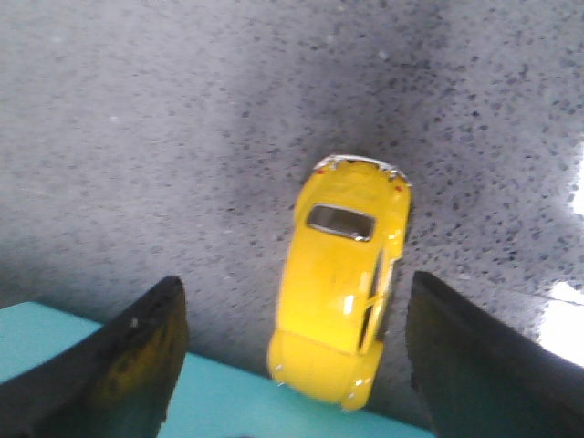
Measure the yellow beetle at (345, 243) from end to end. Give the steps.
True span ≈ 9.9 cm
Opposite edges: (315, 398), (363, 157)
Apparent span = √((363 - 315)² + (398 - 157)²) = 246 px
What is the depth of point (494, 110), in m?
0.170
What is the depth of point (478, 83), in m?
0.171
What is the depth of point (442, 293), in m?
0.103
